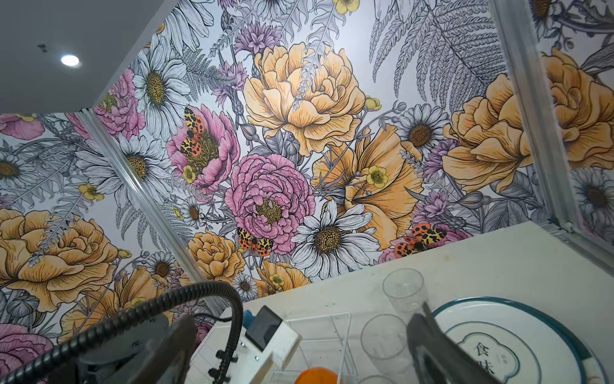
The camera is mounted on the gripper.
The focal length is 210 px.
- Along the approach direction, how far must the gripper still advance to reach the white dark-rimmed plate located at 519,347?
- It's 4.9 inches.
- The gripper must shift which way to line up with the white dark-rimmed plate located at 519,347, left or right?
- It's right for the white dark-rimmed plate located at 519,347.
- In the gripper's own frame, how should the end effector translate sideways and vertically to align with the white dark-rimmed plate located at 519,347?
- To center the white dark-rimmed plate located at 519,347 on the tool axis, the gripper moves 12.5 inches right and 8.8 inches down.
